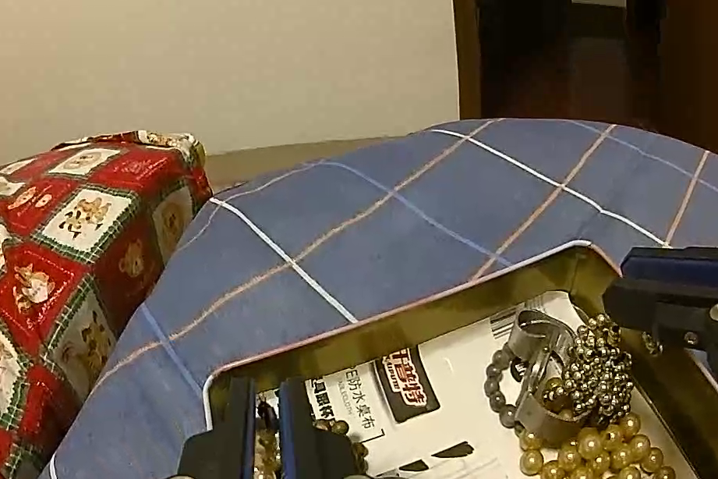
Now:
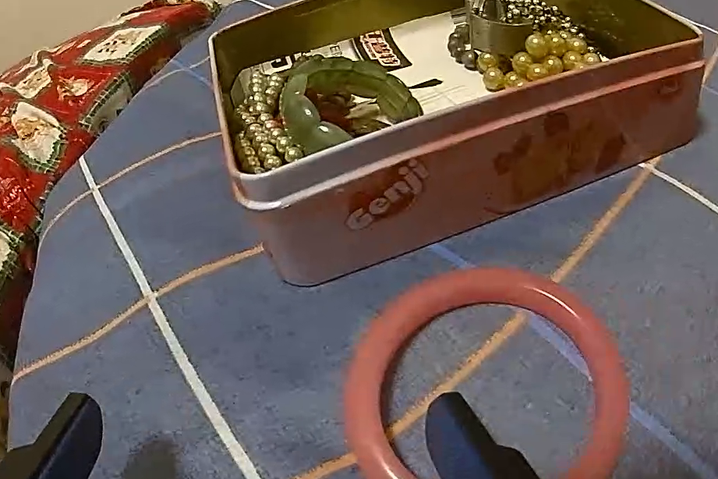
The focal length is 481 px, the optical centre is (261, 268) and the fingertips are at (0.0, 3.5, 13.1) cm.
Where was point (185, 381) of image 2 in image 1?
out of view
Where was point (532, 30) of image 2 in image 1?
[589, 425]
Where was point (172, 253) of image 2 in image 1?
out of view
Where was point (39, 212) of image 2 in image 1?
out of view
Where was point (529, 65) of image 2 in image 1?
[578, 466]
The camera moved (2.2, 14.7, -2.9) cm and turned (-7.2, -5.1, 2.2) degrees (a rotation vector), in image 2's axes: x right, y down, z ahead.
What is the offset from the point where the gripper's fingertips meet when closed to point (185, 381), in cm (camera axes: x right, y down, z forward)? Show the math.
Same point in image 1: out of view, so can't triangulate
Estimated depth ≈ 14.4 cm
Right of the camera ≈ -2.4 cm
Down from the camera ≈ 3.5 cm
Offset = (right, down, depth) - fingertips = (-2.4, 3.5, 14.4) - (0.0, 3.5, 13.1) = (-2.4, 0.0, 1.3) cm
If I closed now, would that point be between the fingertips? maybe
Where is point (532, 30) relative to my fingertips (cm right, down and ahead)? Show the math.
Same point in image 1: (589, 425)
Lens distortion: too large to triangulate
Estimated depth ≈ 17.7 cm
Right of the camera ≈ 12.6 cm
Down from the camera ≈ -11.1 cm
Offset = (right, down, depth) - fingertips = (12.6, -11.1, 17.7) - (0.0, 3.5, 13.1) = (12.6, -14.6, 4.6) cm
If I closed now, would that point be between the fingertips? no
